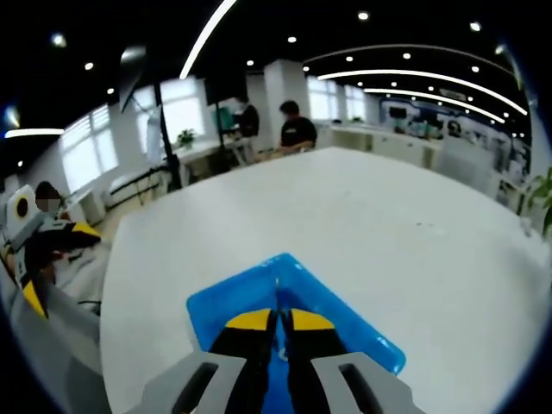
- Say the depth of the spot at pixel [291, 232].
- About 0.33 m.
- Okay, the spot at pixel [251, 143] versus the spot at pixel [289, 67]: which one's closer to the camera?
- The spot at pixel [251, 143].
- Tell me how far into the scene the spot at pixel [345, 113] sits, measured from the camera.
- About 4.87 m.
